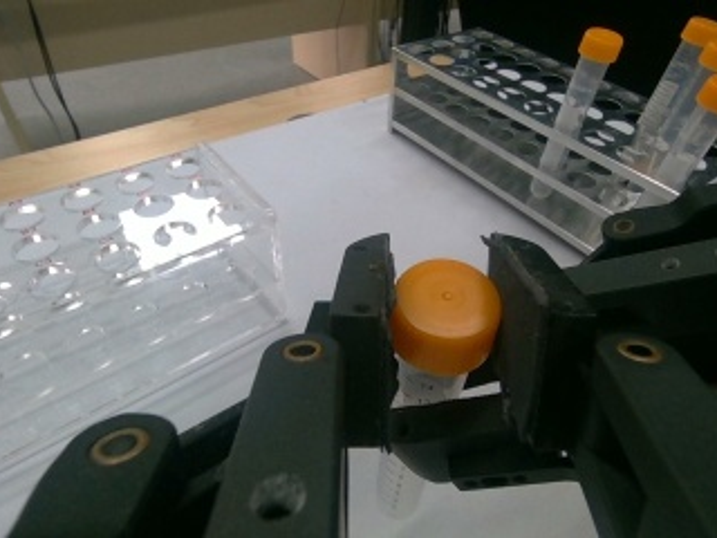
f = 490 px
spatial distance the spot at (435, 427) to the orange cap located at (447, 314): 3 centimetres
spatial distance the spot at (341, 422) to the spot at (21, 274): 19 centimetres
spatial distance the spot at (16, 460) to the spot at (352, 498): 14 centimetres
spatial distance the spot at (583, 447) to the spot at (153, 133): 47 centimetres
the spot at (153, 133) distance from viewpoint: 45 centimetres
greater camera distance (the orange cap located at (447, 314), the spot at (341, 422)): the orange cap located at (447, 314)
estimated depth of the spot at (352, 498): 20 centimetres
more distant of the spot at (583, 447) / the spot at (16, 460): the spot at (16, 460)
